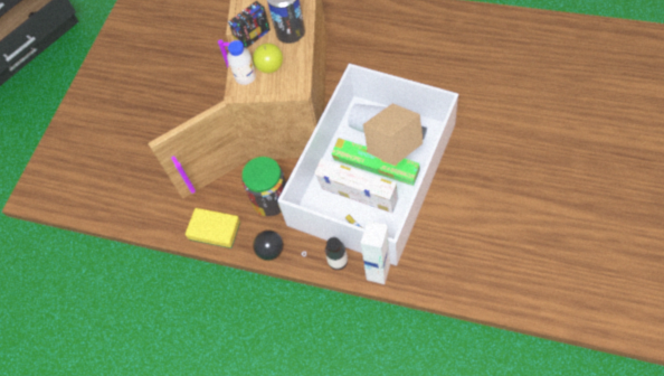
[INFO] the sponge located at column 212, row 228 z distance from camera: 1.48 meters
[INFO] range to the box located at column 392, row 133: 1.36 meters
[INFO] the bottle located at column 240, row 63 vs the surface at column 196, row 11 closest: The bottle located at column 240, row 63
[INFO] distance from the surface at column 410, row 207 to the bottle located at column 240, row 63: 0.45 meters
